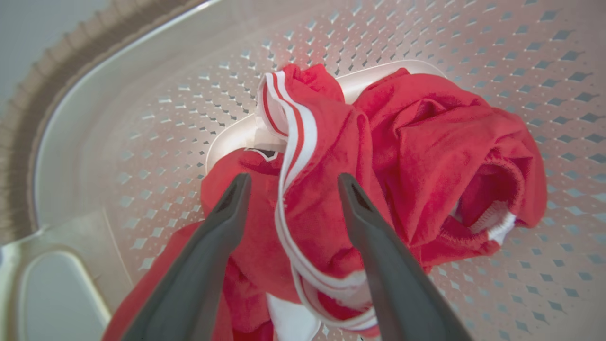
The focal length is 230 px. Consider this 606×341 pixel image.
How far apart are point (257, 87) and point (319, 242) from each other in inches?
4.28

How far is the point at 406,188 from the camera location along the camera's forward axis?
0.14 meters

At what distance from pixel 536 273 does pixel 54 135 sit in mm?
284

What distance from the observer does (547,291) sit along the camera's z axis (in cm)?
14.2

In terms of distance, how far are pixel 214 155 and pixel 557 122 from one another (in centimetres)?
25.3

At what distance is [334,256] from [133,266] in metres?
0.11

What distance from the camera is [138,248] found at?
0.13 meters

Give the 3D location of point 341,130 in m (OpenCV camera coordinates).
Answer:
(0.021, -0.018, 0.125)

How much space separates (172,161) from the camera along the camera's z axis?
0.16 metres

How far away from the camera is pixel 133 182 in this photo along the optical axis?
0.428ft

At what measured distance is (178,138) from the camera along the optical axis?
0.497 feet

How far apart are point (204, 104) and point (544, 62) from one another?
0.21m

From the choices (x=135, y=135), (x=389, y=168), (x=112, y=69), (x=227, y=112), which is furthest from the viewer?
(x=227, y=112)

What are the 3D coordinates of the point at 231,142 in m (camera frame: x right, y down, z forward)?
(-0.065, -0.019, 0.209)

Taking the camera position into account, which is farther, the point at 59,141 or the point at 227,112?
the point at 227,112

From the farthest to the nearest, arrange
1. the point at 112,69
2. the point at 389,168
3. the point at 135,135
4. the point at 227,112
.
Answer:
the point at 227,112 → the point at 389,168 → the point at 135,135 → the point at 112,69

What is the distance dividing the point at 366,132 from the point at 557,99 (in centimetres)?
12.5

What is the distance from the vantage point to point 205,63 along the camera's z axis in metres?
0.11

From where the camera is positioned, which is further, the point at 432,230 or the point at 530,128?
the point at 530,128

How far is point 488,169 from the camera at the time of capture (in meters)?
0.14

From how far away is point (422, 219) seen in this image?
135mm

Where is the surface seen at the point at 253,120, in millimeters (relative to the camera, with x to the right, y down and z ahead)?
(-44, -37, 204)

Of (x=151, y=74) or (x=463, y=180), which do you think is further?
(x=463, y=180)
